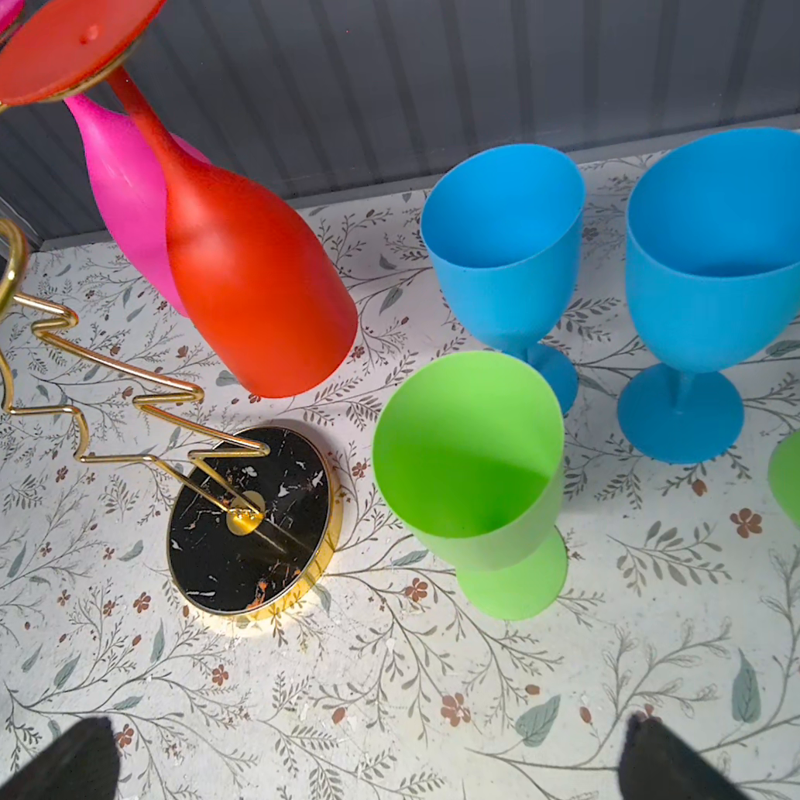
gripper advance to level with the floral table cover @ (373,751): 156 mm
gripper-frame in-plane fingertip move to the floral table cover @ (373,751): 6 mm to the right and 225 mm down
